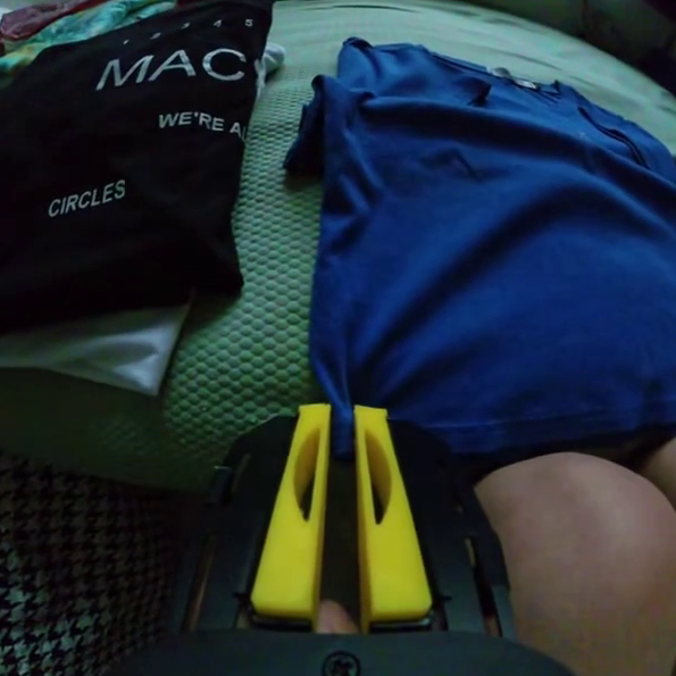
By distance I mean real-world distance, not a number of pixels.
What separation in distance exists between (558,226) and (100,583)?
0.86 metres

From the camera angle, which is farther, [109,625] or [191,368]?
[109,625]

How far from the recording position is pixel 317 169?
0.28 meters

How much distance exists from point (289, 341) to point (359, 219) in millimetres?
111

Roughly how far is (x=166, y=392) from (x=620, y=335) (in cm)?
36.5

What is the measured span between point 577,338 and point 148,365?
1.048 ft

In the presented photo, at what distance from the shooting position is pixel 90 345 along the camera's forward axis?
20.5 cm

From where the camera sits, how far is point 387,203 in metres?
0.26

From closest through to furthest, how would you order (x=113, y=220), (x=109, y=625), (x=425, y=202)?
1. (x=113, y=220)
2. (x=425, y=202)
3. (x=109, y=625)

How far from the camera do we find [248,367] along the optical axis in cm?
22.5

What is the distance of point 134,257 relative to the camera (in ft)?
0.67

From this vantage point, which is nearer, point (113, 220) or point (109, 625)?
point (113, 220)

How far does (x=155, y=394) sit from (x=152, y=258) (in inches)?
3.90

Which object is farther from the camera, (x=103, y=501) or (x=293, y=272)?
(x=103, y=501)

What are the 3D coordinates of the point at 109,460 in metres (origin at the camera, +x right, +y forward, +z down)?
(-0.215, 0.236, 0.098)

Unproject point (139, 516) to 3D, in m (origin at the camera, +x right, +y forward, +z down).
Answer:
(-0.428, 0.515, 0.342)

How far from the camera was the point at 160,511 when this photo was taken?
586 millimetres

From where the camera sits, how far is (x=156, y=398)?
22.4cm

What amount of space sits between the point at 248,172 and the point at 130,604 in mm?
780

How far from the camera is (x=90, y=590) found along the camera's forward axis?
13.83 inches

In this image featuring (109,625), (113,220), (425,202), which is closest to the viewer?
(113,220)

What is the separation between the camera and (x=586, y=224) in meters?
0.24

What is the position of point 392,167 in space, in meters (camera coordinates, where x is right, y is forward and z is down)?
(0.045, 0.266, -0.152)
